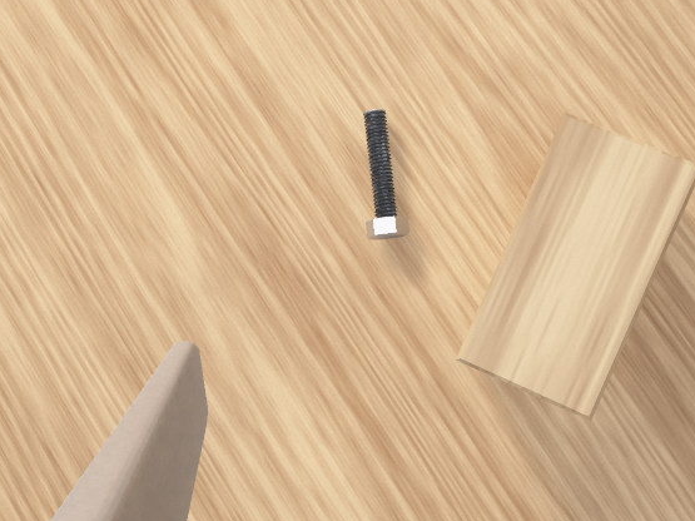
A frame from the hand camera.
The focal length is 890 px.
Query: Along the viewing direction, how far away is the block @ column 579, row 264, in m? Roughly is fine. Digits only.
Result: 0.24
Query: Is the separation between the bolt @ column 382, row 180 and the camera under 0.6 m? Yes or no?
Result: Yes
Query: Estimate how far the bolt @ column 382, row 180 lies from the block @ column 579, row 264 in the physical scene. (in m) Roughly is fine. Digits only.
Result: 0.08
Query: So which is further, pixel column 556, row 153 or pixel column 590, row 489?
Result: pixel column 590, row 489
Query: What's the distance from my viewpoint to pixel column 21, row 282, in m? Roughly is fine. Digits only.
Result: 0.33
